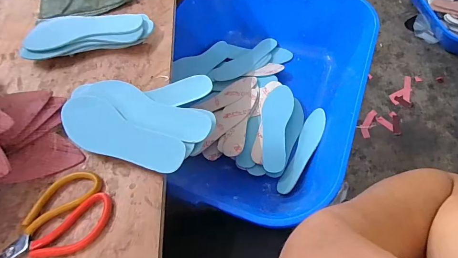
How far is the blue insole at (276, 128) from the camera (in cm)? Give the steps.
Edge pixels: (281, 84), (269, 172)
Physical size ≈ 21.1 cm
Apparent size = √((281 − 269)² + (172 − 84)²) = 89 px
Focal length ≈ 290 px
Distance = focal length × physical size / apparent size = 290 × 21.1 / 89 = 68.8 cm
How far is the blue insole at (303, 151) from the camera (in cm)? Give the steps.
Edge pixels: (322, 108), (283, 194)
Physical size ≈ 21.7 cm
Apparent size = √((322 − 283)² + (194 − 108)²) = 94 px
Distance = focal length × physical size / apparent size = 290 × 21.7 / 94 = 66.9 cm
